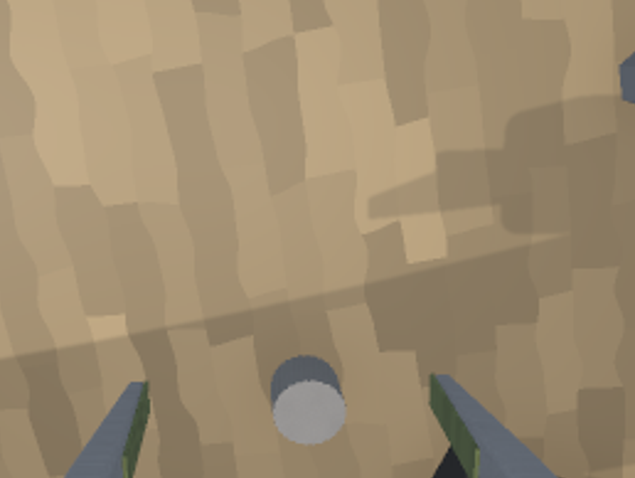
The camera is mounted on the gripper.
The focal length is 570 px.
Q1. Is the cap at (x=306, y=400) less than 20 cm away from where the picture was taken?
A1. No.

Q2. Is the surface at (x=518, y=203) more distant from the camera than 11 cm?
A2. Yes.

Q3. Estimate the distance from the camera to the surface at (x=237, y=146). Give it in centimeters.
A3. 23.8 cm.

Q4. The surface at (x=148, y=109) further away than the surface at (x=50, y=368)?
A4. No.

